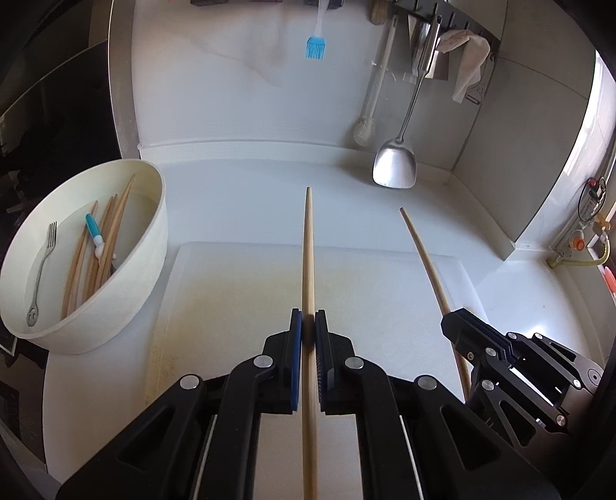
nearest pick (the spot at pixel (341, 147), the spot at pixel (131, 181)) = spot at pixel (131, 181)
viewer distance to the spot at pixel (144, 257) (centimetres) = 17.3
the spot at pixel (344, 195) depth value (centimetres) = 38.7
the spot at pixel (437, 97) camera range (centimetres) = 36.6
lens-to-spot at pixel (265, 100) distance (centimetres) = 35.9
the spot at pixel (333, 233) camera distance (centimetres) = 31.7
